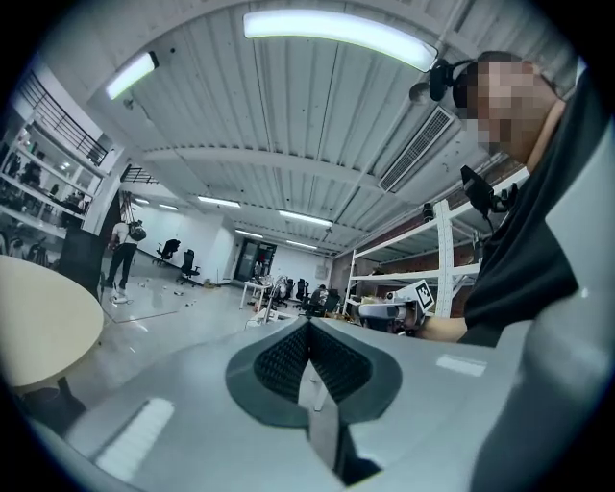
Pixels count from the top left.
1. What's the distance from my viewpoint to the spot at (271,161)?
195.4 centimeters
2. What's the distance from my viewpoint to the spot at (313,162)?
196.3 centimeters
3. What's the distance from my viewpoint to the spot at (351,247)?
473.5 centimeters
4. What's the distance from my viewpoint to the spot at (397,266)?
229.7 centimeters
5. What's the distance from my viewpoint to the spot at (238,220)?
519.4 centimeters
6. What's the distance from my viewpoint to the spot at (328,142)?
164.8 centimeters
